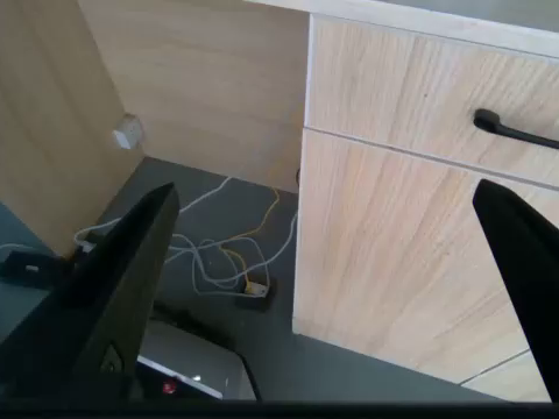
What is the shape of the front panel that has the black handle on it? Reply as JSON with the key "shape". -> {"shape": "rectangular"}
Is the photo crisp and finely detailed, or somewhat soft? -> The photo is somewhat soft, with little fine detail.
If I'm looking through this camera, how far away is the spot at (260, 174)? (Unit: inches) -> roughly 53.4 inches
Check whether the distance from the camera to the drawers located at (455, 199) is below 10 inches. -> no
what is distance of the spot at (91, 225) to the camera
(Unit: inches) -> roughly 52.5 inches
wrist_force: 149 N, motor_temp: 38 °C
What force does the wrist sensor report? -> The wrist sensor reports a force of 149 N.
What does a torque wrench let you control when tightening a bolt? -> It lets you control how much torque is applied to the bolt.
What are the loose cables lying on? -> A dark grey floor
